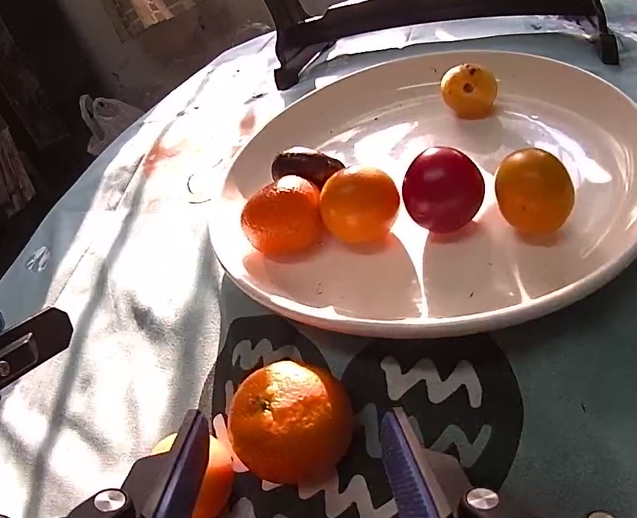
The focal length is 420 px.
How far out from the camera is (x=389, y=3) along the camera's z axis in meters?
0.399

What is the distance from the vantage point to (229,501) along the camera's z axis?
147 mm

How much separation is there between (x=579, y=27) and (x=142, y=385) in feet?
1.754

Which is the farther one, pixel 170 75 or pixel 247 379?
pixel 170 75

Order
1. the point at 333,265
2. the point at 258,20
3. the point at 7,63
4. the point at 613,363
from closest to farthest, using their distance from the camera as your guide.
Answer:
1. the point at 613,363
2. the point at 333,265
3. the point at 258,20
4. the point at 7,63

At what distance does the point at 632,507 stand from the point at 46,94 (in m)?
1.834

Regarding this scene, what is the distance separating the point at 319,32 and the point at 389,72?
0.194m

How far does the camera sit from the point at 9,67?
1230 millimetres

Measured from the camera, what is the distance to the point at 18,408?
0.235 meters

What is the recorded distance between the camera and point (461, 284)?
173 mm

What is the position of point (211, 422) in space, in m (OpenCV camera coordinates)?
(-0.049, 0.075, 0.179)

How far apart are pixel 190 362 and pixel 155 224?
0.152 meters

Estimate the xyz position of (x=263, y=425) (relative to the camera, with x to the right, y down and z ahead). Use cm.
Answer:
(-1.8, 5.4, 12.9)

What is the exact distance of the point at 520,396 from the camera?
5.30 inches

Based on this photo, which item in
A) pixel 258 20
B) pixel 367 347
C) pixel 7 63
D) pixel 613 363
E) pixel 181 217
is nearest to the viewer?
pixel 613 363

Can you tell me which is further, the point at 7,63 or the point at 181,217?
the point at 7,63

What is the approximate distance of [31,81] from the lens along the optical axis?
1.268 m

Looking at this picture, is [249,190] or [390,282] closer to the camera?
[390,282]

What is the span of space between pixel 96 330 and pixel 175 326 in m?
0.075

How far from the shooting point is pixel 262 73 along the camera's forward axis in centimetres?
51.6

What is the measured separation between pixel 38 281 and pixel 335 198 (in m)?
0.317

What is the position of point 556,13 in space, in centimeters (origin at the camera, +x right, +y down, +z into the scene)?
(24.0, -25.7, 32.5)

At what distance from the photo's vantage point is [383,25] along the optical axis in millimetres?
418
